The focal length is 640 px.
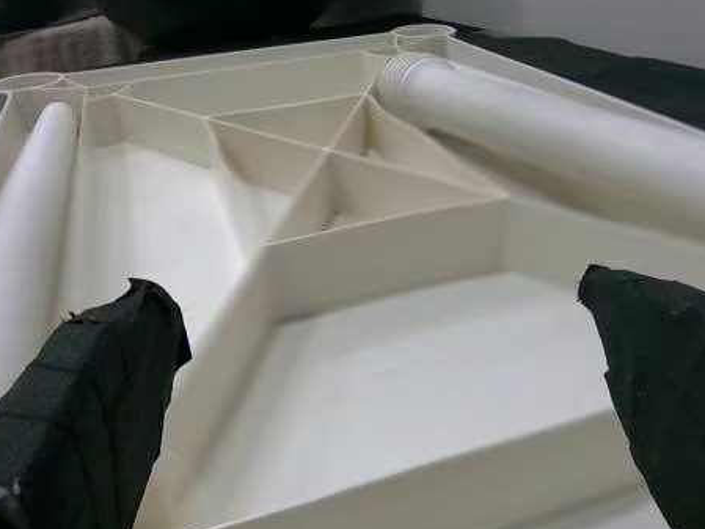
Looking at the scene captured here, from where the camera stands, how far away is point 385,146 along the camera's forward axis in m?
0.346

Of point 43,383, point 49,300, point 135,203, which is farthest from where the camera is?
point 135,203

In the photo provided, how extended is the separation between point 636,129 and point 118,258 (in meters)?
0.220

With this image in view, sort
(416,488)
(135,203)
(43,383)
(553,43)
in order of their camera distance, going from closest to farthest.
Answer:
(43,383), (416,488), (135,203), (553,43)

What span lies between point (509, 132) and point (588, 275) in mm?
210

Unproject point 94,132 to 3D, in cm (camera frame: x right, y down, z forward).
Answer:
(-15.6, -8.0, 38.4)

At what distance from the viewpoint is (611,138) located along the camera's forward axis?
0.261 meters

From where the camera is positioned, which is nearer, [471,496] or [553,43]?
[471,496]

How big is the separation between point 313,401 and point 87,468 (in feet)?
0.424

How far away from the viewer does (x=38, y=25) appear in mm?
880

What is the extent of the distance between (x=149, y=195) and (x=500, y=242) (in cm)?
17.7

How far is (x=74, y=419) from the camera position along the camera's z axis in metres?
0.066

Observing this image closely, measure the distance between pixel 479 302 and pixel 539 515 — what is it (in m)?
0.093

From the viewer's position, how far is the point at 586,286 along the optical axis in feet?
0.338

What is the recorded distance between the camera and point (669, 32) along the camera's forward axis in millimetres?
522

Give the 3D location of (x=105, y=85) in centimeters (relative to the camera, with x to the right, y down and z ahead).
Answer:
(-15.6, -11.4, 39.9)

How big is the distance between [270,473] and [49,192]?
0.556 feet

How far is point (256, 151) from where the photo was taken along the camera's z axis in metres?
0.321

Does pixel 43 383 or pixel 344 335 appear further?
pixel 344 335

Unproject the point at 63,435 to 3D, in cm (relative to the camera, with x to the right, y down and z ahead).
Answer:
(-2.9, 1.7, 6.4)

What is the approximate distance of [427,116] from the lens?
1.138ft

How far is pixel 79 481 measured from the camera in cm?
6.7

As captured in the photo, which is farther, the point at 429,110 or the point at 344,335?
the point at 429,110
